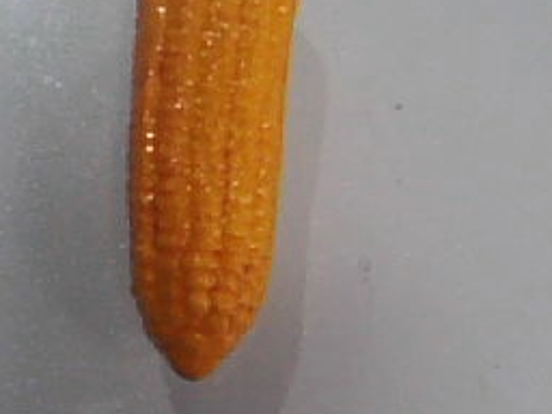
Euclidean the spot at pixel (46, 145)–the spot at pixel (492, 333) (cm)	14
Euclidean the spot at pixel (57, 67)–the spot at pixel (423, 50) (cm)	11
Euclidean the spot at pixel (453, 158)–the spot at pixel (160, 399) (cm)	11
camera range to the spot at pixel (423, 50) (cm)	34
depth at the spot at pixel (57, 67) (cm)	33
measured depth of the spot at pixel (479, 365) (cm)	31
